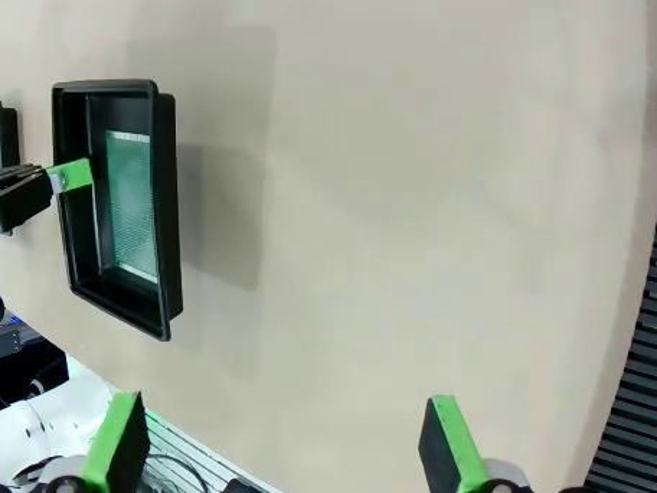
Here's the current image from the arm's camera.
Comparing the surface at (383, 147) and the surface at (588, 219), the more distant object is the surface at (383, 147).
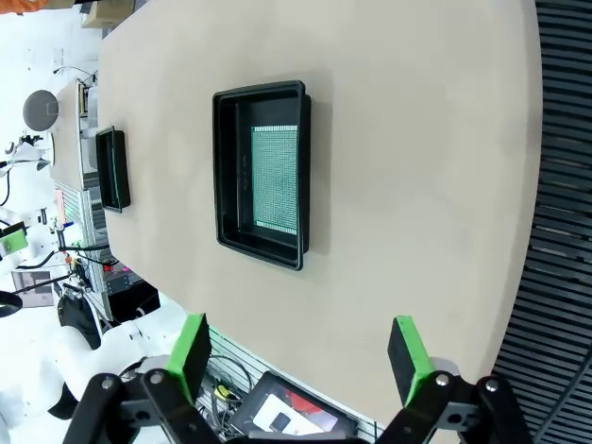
Comparing the surface at (501, 87) and the surface at (308, 75), the more distant object is the surface at (308, 75).
